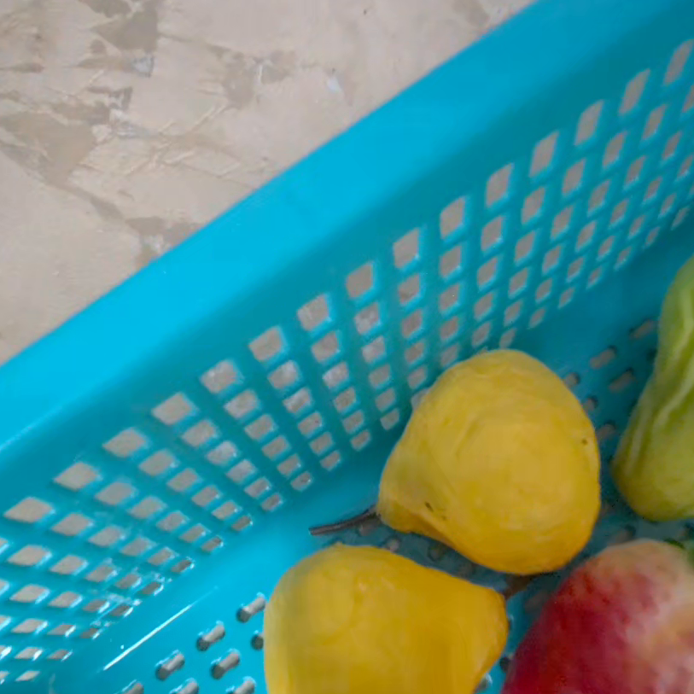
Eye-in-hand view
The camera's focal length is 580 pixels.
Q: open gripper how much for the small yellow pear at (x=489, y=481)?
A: 49 millimeters
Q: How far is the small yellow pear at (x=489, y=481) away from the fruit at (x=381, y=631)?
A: 41 millimeters
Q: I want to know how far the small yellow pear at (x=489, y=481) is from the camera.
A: 136 millimeters
